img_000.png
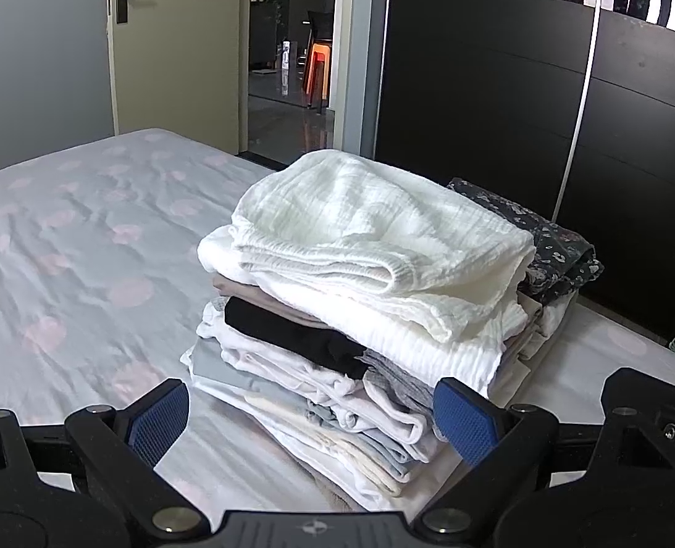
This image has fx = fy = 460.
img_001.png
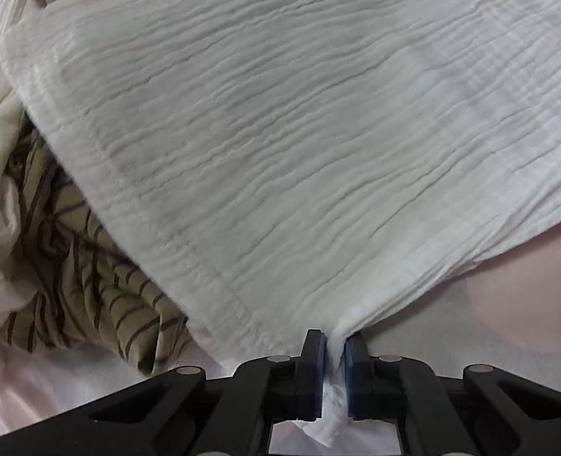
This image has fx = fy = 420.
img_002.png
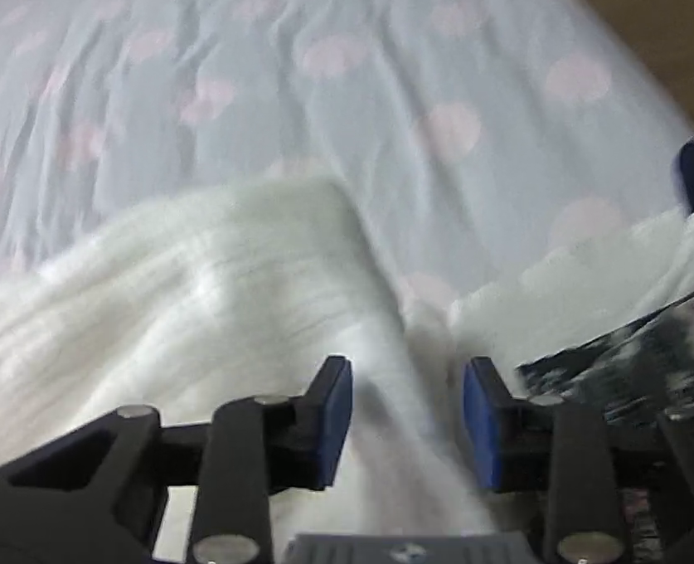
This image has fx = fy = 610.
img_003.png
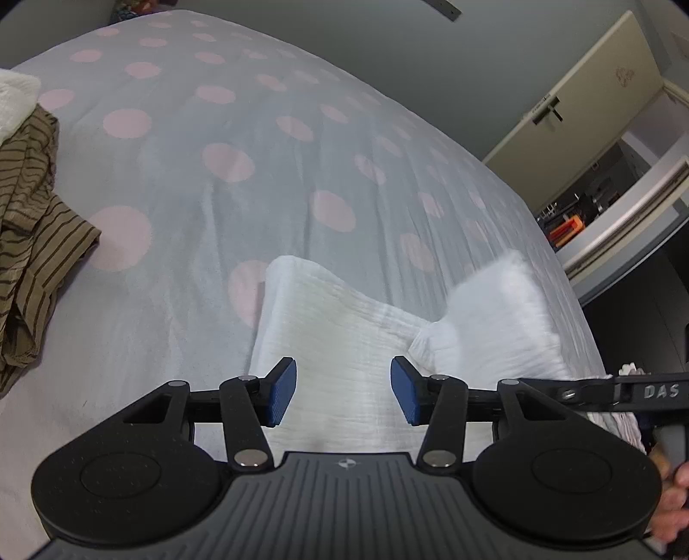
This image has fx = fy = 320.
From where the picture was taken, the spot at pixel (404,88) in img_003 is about 1552 mm away.
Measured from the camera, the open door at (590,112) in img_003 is 1405 mm away.
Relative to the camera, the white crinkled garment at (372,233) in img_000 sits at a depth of 373 mm.
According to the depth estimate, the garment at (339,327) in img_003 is 308 mm from the camera.
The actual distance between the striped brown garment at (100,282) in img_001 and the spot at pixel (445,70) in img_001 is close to 193 mm.
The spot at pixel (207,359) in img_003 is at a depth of 225 mm.
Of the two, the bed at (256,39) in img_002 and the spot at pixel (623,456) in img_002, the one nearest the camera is the spot at pixel (623,456) in img_002.
